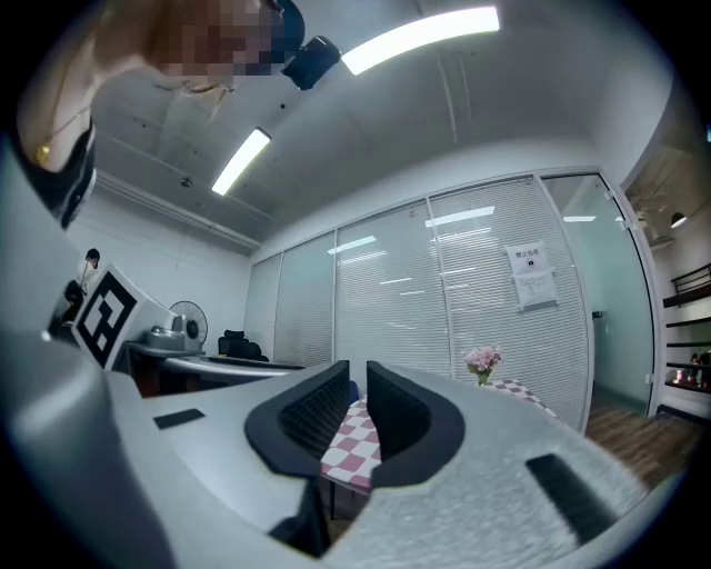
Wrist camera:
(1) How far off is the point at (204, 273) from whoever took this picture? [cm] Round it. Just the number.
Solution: 242
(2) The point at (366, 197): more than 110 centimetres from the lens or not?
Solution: Yes
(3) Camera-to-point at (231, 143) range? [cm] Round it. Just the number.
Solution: 171
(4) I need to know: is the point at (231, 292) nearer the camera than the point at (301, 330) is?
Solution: No
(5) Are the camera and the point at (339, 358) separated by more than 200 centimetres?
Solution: No
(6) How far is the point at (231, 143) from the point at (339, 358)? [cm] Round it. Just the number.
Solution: 327
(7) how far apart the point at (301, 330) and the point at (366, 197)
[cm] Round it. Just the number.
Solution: 180
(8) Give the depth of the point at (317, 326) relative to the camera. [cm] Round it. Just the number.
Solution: 181
